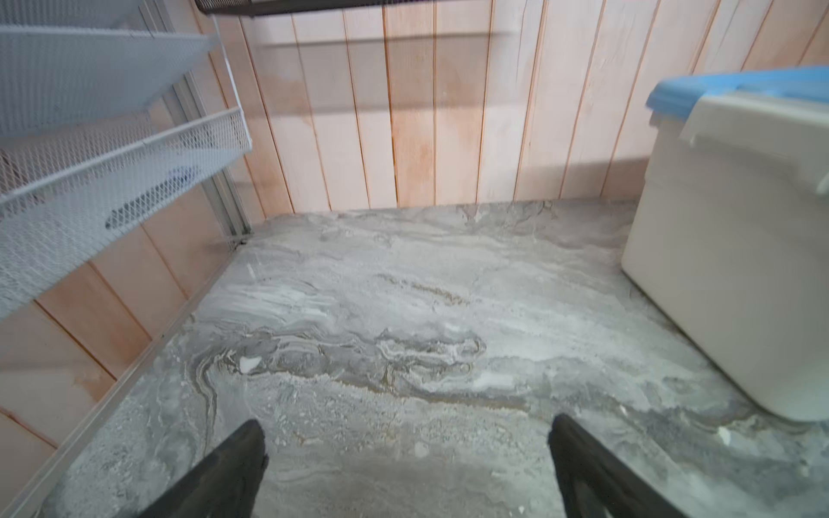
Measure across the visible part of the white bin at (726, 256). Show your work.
Actual size ≈ 19.6 cm
Edges: (725, 93), (725, 372)
Size in the image = 372 - 93 = 279 px
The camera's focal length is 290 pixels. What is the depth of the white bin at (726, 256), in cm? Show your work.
Depth = focal length × actual size / size in the image = 290 × 19.6 / 279 = 20.4 cm
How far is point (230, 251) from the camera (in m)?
0.48
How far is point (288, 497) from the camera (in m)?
0.19
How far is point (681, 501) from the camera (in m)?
0.18
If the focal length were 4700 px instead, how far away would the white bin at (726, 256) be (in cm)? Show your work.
Depth = focal length × actual size / size in the image = 4700 × 19.6 / 279 = 330.2 cm
